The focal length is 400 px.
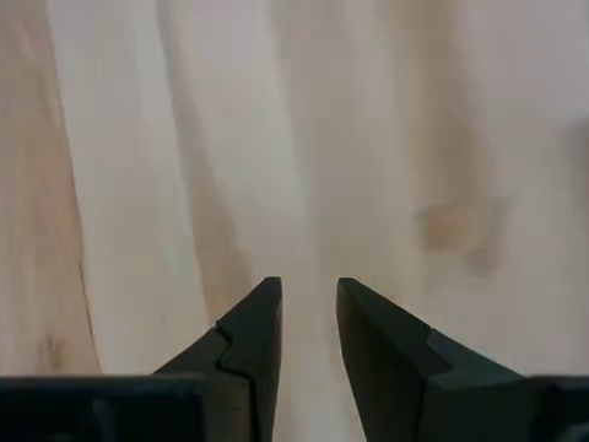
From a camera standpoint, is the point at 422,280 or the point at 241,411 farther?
the point at 422,280

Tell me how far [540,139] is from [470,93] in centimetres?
3.8

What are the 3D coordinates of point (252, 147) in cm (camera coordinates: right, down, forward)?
(-1.8, -3.1, 17.0)

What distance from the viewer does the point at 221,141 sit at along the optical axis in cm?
16.9

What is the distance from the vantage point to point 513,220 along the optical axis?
7.13 inches

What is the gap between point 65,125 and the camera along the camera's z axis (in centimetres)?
16.3

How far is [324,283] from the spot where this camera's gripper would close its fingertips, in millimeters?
62

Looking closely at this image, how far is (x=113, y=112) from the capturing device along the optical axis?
0.17 metres

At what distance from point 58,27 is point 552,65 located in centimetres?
22.1

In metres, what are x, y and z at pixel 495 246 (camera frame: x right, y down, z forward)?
(0.088, 0.011, 0.180)

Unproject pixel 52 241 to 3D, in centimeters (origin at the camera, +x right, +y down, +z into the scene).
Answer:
(-10.1, 0.8, 16.0)

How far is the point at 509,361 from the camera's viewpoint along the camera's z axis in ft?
0.58

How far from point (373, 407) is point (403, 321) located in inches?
0.69

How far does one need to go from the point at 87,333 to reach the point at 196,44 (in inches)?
5.15

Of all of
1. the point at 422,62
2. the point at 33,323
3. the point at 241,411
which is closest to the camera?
the point at 241,411

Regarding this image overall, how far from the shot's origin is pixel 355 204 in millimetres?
174

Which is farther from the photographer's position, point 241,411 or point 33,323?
point 33,323

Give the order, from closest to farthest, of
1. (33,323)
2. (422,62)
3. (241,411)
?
(241,411)
(33,323)
(422,62)

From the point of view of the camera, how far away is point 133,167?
0.17 metres

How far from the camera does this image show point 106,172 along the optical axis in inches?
6.44

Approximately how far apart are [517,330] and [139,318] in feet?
0.54

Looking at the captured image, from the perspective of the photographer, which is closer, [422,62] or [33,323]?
[33,323]

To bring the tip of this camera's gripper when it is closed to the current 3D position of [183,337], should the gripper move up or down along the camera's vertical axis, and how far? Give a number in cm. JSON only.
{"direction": "down", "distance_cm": 2.8}

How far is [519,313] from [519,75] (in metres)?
0.11

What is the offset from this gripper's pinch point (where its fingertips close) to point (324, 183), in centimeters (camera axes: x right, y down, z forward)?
(0.8, -3.6, 6.3)

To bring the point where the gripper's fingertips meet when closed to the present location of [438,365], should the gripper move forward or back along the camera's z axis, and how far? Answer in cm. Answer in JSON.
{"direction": "back", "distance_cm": 4.8}

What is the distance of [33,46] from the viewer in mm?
163
